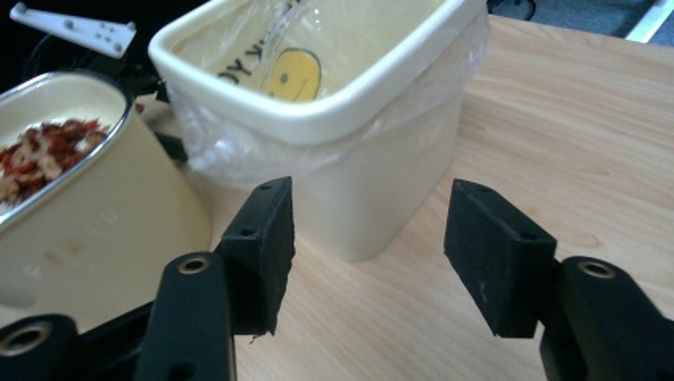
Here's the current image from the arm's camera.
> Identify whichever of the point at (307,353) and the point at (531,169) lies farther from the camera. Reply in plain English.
The point at (531,169), by depth.
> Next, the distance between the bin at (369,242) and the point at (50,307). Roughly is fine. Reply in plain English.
~8 inches
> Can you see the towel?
No
